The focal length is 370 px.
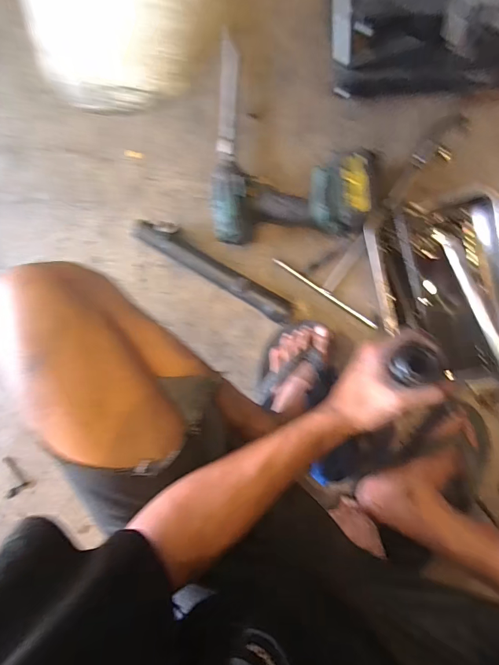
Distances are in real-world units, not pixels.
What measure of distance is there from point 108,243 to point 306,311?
37.7 centimetres

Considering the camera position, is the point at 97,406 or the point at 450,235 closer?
the point at 97,406

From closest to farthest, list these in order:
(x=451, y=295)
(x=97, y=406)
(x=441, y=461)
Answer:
1. (x=97, y=406)
2. (x=441, y=461)
3. (x=451, y=295)

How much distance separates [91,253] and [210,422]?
17.33 inches

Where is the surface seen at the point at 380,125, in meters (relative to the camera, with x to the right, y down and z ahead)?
(0.230, -0.366, 0.653)

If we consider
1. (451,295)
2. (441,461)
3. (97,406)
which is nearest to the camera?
(97,406)

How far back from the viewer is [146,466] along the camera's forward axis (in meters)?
0.346

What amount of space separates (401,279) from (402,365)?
30.2cm

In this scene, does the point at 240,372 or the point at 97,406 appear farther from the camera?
the point at 240,372

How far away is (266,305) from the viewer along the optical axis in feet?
2.026

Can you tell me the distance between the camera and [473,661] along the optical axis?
0.334 metres

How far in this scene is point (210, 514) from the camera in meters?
0.325

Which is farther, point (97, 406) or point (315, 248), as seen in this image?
point (315, 248)

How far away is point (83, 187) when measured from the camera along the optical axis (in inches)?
25.78

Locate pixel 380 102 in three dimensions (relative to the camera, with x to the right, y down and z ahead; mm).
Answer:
(230, -403, 650)

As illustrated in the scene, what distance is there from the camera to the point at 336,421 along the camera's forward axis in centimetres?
37.4

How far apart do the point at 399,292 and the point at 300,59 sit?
0.428 meters

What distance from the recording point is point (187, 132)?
2.117 ft

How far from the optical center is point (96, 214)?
0.670 m

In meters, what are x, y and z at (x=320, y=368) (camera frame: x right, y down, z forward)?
(0.111, 0.056, 0.579)

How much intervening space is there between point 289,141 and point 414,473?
1.890ft

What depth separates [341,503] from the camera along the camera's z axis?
0.614 meters

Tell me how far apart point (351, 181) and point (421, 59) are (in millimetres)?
262
